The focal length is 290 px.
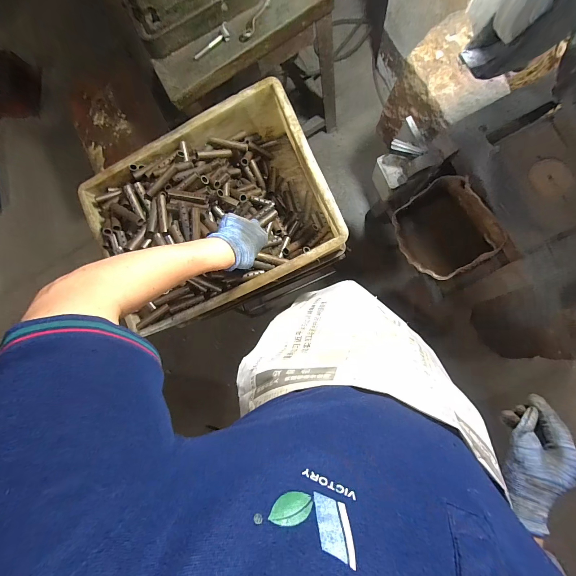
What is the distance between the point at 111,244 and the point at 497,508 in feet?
2.20

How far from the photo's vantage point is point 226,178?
0.60 meters

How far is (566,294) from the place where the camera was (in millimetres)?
606

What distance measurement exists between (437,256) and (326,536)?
0.77m

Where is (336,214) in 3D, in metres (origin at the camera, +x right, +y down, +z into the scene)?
(0.086, -0.129, 0.509)

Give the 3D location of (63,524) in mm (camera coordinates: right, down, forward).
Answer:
(-94, 99, 121)

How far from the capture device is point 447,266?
2.527 ft

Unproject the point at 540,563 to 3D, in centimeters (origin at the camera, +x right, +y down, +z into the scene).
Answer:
(16.7, 18.2, 19.1)

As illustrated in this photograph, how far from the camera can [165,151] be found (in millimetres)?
590

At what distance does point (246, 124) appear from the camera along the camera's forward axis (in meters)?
0.61

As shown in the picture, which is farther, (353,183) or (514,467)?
(353,183)

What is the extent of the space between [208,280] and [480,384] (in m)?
1.12

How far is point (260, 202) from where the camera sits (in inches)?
24.23

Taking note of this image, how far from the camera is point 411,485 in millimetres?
195

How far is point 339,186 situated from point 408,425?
4.210 ft

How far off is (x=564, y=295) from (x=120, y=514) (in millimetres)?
815

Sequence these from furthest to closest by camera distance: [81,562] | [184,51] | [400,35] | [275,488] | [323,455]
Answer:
[400,35]
[184,51]
[323,455]
[275,488]
[81,562]

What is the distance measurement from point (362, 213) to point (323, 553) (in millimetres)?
1300

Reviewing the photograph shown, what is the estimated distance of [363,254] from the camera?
1360mm

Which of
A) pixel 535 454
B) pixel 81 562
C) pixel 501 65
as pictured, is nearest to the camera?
pixel 81 562

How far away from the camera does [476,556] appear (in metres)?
0.16

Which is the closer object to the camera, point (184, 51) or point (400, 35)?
point (184, 51)
